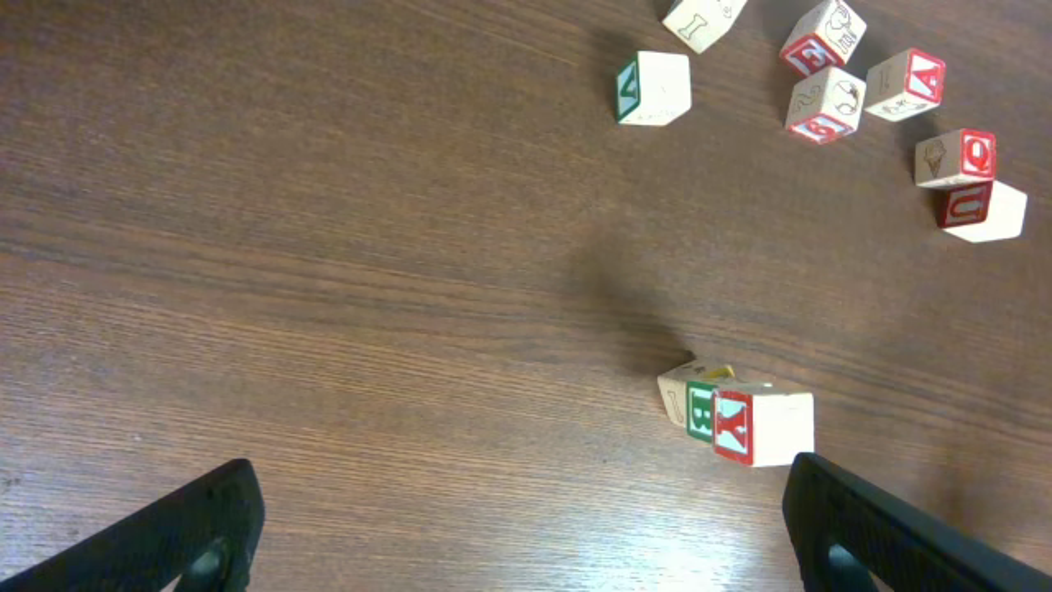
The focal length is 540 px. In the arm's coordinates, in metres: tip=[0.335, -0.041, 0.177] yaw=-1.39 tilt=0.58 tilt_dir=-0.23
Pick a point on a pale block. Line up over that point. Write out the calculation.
Pale block: at (655, 74)
Spot straight below the gripper: (432, 386)
Gap right in the image ≈ 0.112 m
Gap up in the image ≈ 0.167 m
Image right, in the arm's axes = (cos(yaw), sin(yaw)) = (cos(-1.39), sin(-1.39)) = (0.180, -0.984)
Image up, in the arm's axes = (-sin(yaw), cos(yaw)) = (0.984, 0.180)
Move = gap right · image right + gap up · image up = 0.112 · (0.180, -0.984) + 0.167 · (0.984, 0.180) = (0.184, -0.080) m
New position = tip + move = (0.335, -0.041) + (0.184, -0.080) = (0.519, -0.121) m
Length of the move = √(0.184² + (-0.080)²) = 0.201 m
Lined up before the move (within 0.02 m)? 0.201 ≥ 0.02, so no
